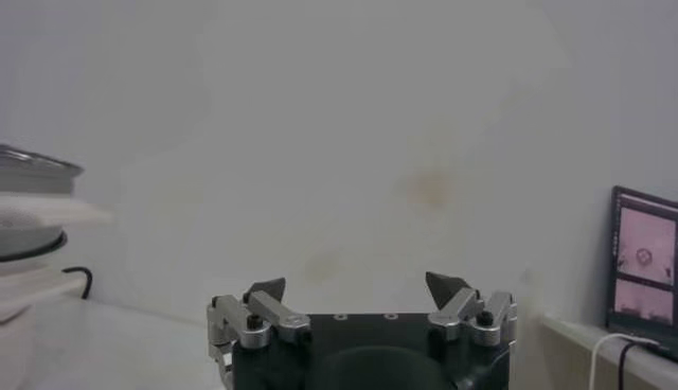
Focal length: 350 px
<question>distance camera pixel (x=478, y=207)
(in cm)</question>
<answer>approximately 59.7 centimetres</answer>
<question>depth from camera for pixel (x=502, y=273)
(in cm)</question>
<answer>approximately 59.9 centimetres</answer>
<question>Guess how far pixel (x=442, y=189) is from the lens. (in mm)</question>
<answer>approximately 594 millimetres</answer>
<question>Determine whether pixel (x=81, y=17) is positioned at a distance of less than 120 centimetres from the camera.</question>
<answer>yes</answer>
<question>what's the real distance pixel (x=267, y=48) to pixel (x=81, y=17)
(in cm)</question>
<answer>approximately 32.2 centimetres</answer>
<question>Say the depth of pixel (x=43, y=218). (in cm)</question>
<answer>approximately 23.5 centimetres</answer>
